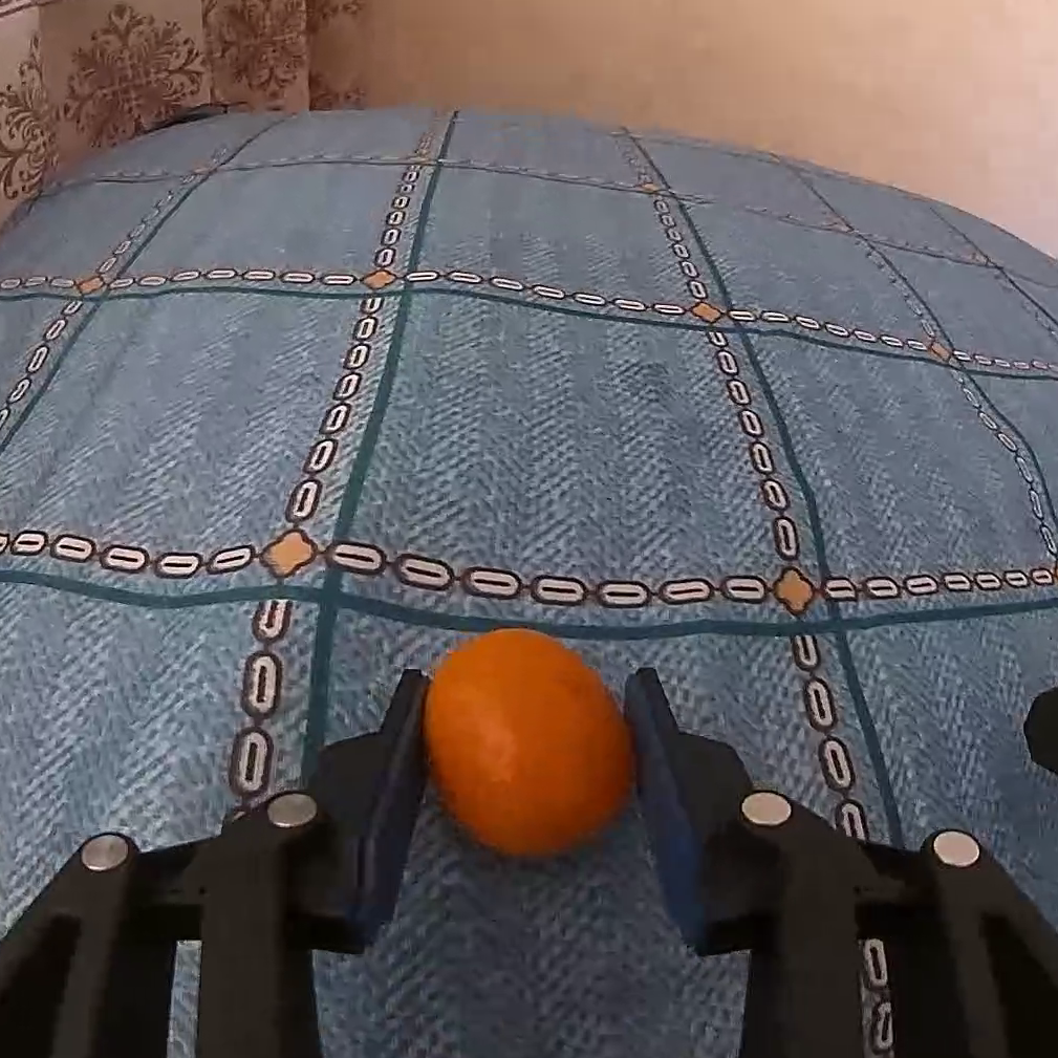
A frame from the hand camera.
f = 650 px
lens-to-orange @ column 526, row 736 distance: 96 millimeters
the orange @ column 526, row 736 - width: 33 millimeters
